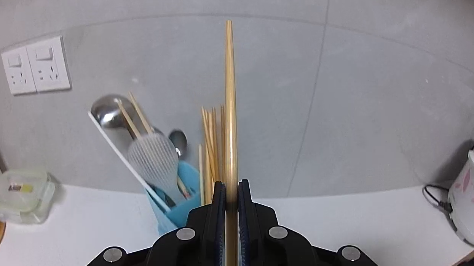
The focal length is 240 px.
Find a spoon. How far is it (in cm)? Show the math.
Location: (177, 137)
Edges: (173, 129), (186, 153)
Apparent span = sqrt((186 - 173)^2 + (153 - 129)^2) = 27 px
Actual span: about 4.2 cm
Depth = focal length * actual span / apparent span = 240 * 4.2 / 27 = 37.3 cm
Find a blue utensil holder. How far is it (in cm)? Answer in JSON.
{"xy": [171, 219], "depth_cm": 28.5}
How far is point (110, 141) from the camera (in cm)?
28.0
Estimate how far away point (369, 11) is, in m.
0.258
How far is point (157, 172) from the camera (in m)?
0.305
